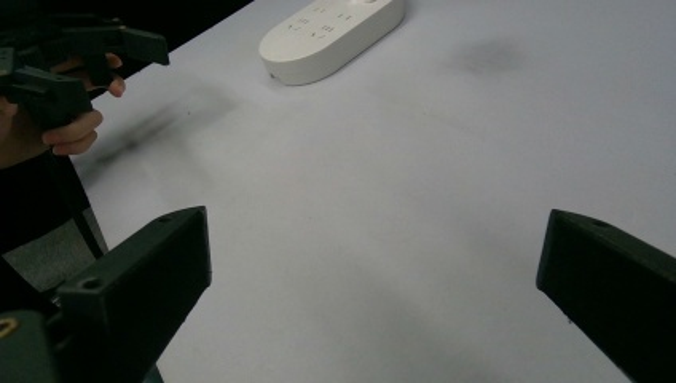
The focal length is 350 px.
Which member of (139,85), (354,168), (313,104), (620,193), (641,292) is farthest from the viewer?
(139,85)

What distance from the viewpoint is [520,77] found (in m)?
0.275

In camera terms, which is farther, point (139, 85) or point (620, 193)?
point (139, 85)

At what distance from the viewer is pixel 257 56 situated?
16.96 inches

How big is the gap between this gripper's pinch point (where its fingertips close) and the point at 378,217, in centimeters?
12.2

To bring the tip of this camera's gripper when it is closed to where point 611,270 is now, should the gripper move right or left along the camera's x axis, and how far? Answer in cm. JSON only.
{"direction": "right", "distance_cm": 4.7}

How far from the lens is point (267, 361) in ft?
0.636

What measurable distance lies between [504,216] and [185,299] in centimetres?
18.5

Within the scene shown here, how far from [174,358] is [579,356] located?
0.714ft

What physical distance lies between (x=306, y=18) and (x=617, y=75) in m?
0.294

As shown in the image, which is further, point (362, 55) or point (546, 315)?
point (362, 55)

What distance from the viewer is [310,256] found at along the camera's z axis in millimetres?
229

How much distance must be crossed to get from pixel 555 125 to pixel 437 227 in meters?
0.113

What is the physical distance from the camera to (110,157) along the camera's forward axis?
14.95 inches

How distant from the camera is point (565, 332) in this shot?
0.161m

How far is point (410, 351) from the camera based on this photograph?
176 mm

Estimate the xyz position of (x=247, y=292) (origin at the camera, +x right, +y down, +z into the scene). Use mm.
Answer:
(-58, 66, 225)

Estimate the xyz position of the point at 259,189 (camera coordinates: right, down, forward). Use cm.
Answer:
(-6.4, -0.2, 28.2)

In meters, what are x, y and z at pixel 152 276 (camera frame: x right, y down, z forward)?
(-0.037, 0.017, 0.070)

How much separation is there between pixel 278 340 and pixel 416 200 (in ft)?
0.403

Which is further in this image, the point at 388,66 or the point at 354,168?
the point at 388,66

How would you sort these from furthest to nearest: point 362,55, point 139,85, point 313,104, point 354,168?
point 139,85 > point 362,55 > point 313,104 > point 354,168

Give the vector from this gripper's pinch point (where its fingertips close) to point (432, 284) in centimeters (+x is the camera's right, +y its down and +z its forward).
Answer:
(4.4, 4.6, 8.1)

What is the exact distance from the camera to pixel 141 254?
6.9 cm

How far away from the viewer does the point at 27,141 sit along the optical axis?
1.025 feet

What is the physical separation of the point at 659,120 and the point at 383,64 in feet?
0.709

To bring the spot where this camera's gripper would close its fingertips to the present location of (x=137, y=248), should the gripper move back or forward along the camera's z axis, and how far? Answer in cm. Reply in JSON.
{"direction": "back", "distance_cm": 4.1}
